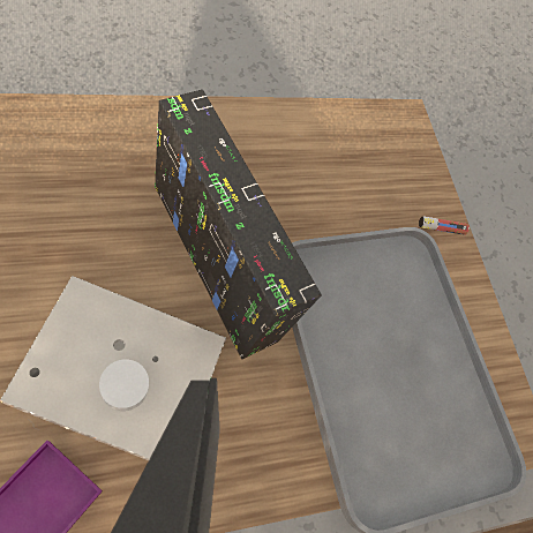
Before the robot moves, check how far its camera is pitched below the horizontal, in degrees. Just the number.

62

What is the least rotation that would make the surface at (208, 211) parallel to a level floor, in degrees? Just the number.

90

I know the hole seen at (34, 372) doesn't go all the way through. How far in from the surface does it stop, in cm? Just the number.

1.2

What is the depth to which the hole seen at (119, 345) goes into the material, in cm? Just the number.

0.5

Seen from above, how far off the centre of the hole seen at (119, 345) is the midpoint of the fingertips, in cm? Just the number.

10.3

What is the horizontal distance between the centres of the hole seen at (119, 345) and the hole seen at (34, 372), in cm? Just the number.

5.5

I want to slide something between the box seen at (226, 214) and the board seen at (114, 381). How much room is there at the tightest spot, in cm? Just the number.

0.7

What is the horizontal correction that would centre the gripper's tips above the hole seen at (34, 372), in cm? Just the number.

13.5

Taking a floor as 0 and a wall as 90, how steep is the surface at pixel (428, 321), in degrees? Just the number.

0

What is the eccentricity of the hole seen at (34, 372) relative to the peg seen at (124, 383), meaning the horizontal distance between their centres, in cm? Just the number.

5.8

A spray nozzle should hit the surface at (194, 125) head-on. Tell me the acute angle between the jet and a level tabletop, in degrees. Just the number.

90

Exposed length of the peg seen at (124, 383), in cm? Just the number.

1.4

